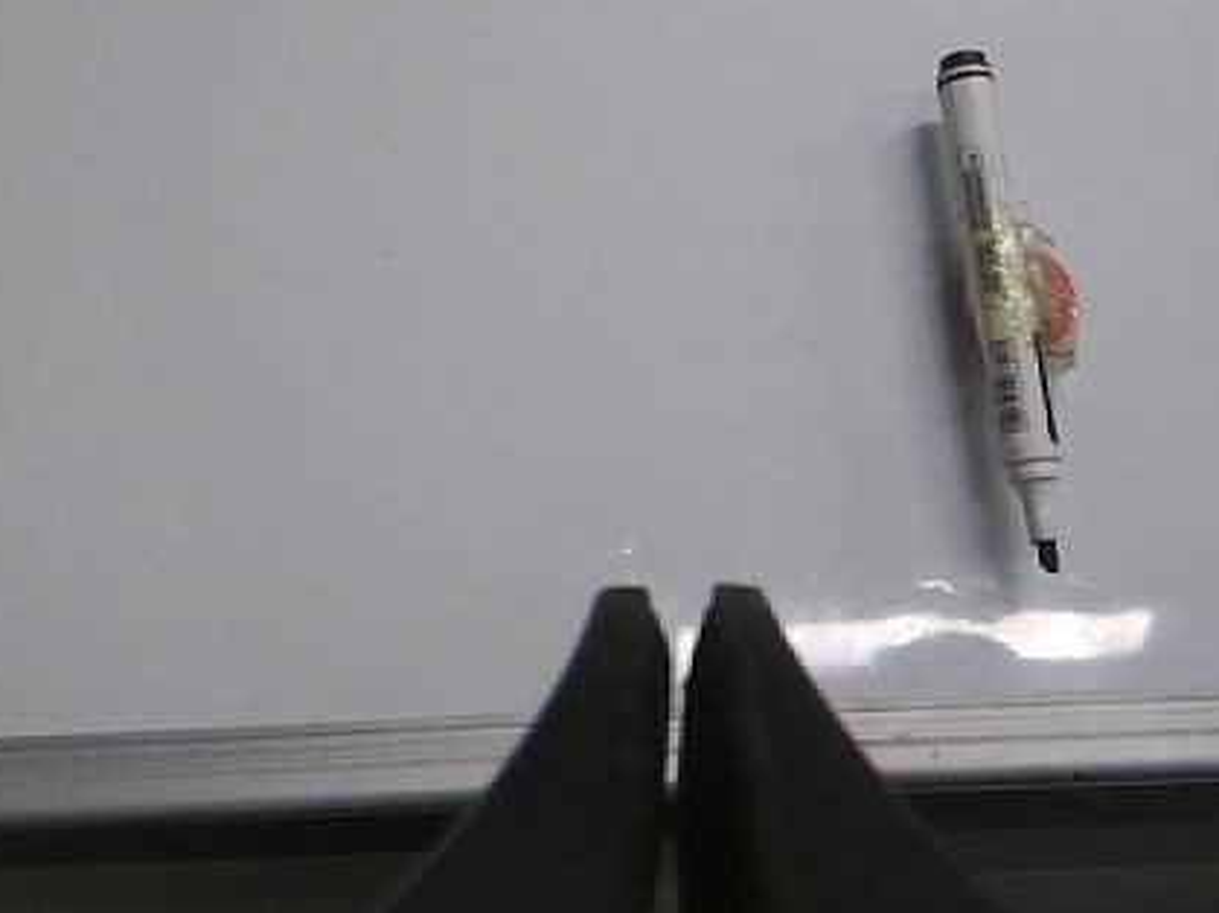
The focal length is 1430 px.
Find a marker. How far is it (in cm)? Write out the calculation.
Location: (999, 268)
Opposite edges: (953, 54), (1056, 570)
Span in the image = sqrt((1056 - 953)^2 + (570 - 54)^2) = 526 px
Real span ≈ 13.5 cm
Distance from the camera = focal length * real span / span in the image = 1430 * 13.5 / 526 = 36.7 cm
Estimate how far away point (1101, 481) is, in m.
0.369
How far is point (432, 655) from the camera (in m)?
0.344
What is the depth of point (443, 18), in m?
0.402
